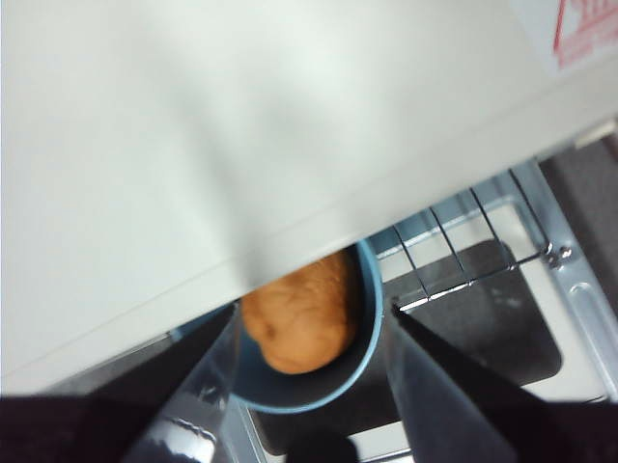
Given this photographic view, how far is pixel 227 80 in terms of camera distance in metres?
0.143

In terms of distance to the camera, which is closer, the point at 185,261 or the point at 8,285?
the point at 185,261

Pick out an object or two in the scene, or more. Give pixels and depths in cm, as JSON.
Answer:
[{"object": "potato", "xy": [301, 313], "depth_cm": 21.5}]

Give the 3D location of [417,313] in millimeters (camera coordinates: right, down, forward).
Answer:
(76, 64, 329)

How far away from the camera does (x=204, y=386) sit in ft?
0.316

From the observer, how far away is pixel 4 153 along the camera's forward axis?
18.3 cm

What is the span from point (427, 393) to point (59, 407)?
0.238ft

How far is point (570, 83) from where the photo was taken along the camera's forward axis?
0.357 ft

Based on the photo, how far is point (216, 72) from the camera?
0.144 metres

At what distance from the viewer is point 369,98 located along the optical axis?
0.418ft

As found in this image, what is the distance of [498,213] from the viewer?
30.1 cm

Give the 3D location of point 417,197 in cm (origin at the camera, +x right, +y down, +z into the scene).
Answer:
(2.9, -1.0, 12.6)

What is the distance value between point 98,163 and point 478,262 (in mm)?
250

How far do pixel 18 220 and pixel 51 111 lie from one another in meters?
0.049

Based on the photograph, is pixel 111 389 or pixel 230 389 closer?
pixel 111 389

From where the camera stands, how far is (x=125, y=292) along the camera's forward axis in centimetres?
16.7

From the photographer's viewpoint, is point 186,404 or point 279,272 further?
point 279,272

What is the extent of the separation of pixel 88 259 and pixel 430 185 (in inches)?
5.25
